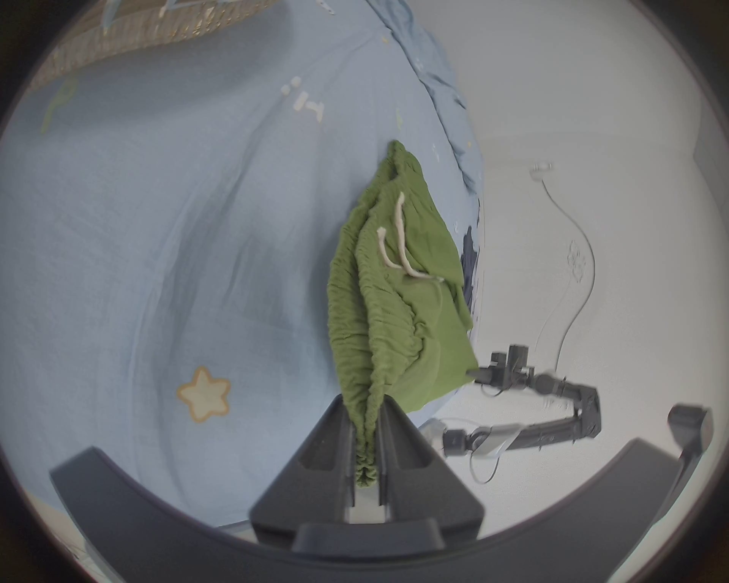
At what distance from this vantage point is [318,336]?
0.17 meters

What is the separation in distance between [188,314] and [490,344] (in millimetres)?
1087

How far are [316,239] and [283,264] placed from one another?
38mm

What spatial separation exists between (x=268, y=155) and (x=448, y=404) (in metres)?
1.06

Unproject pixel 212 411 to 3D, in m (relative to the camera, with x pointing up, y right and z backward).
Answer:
(-0.076, -0.098, -0.095)

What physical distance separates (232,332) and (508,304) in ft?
3.62

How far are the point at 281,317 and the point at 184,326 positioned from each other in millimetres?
66

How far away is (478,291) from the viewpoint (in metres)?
0.97

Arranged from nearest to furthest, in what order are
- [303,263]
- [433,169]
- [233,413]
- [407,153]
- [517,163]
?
[233,413], [303,263], [407,153], [433,169], [517,163]

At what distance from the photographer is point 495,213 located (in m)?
1.01

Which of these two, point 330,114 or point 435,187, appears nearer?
point 330,114

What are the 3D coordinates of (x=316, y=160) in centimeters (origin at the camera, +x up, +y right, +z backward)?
(11.5, -4.2, -15.1)

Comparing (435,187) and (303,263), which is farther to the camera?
(435,187)

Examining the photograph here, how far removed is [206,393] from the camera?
0.09m

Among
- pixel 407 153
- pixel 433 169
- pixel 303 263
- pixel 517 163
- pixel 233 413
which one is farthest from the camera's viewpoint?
pixel 517 163

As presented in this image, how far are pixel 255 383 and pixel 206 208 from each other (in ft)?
0.39

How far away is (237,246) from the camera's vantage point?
0.11m

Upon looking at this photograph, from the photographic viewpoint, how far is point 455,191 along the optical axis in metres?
0.57

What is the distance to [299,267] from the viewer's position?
0.15m

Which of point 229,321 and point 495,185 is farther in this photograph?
point 495,185

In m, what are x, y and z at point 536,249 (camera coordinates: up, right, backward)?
(0.224, 0.909, -0.825)

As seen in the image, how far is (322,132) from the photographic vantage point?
151mm

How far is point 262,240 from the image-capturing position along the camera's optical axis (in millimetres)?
124
